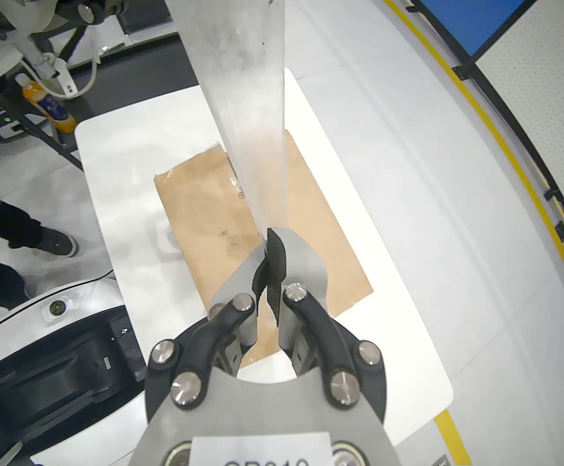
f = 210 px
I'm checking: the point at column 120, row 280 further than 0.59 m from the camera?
nope
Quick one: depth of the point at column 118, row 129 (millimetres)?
The camera is 507 mm from the point at column 118, row 129.
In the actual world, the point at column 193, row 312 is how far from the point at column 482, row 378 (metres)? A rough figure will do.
About 1.61 m.
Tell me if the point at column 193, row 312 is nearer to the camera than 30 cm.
nope
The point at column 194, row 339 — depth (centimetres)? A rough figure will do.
I'd estimate 7 cm.
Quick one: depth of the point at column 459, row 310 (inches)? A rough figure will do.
Roughly 45 in.
